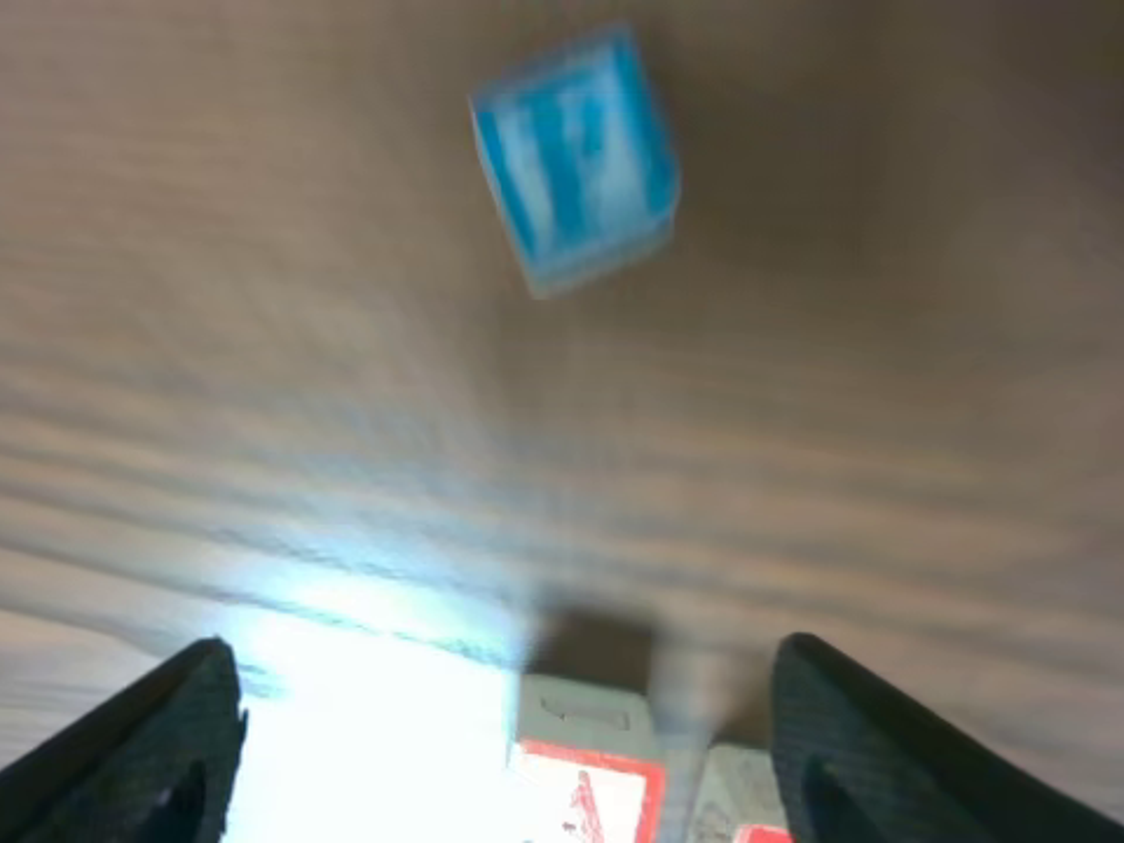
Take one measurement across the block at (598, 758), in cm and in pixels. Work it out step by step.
Actual span ≈ 3.1 cm
Endpoints: (509, 758), (661, 758)
Span in pixels = 661 − 509 = 152 px
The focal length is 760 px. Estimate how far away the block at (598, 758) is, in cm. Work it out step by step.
Distance = focal length × actual span / span in pixels = 760 × 3.1 / 152 = 15.5 cm
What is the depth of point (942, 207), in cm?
16.3
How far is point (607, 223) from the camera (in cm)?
13.7
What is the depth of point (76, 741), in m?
0.069
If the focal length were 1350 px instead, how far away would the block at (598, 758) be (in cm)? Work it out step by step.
Distance = focal length × actual span / span in pixels = 1350 × 3.1 / 152 = 27.5 cm
